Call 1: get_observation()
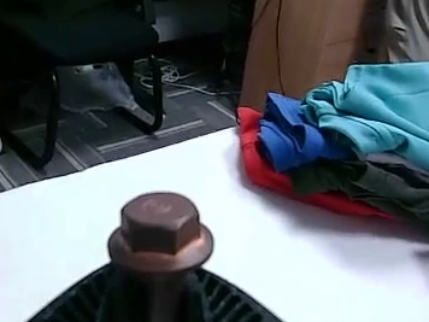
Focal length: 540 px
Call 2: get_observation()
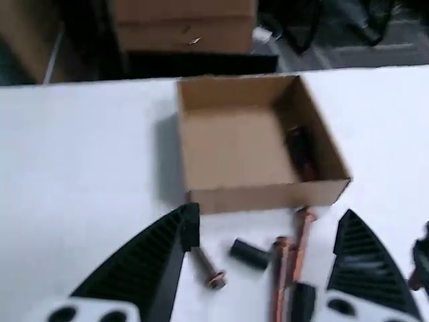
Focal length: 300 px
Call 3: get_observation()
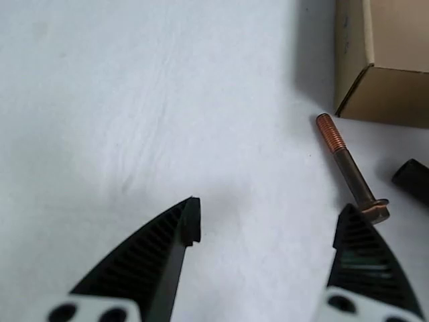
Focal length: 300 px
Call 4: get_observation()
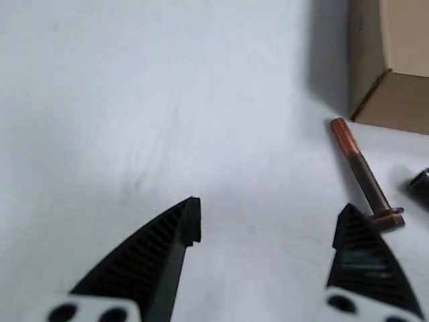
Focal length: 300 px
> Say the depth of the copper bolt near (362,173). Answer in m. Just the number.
0.184
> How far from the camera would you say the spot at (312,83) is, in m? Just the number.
0.226
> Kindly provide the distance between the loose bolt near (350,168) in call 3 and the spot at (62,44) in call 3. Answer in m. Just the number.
0.239
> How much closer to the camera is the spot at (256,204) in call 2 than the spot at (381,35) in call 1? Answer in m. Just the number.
2.062
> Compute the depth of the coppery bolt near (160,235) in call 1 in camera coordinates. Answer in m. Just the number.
0.116
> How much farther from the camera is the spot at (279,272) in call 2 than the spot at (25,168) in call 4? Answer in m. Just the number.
0.063
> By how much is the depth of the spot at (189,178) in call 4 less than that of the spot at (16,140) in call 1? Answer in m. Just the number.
1.787
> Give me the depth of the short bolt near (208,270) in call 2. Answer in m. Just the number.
0.261
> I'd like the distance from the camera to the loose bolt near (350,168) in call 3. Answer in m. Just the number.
0.184
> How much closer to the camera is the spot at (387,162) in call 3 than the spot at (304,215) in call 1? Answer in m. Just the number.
0.283
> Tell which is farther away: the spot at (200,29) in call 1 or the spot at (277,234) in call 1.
spot at (200,29) in call 1
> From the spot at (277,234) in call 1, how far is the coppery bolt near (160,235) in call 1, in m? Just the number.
0.343
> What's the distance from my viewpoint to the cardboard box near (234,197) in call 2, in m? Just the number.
0.283
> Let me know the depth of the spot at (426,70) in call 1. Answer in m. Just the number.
0.542
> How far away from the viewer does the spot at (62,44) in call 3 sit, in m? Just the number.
0.249
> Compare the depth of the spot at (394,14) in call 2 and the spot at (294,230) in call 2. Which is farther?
spot at (394,14) in call 2
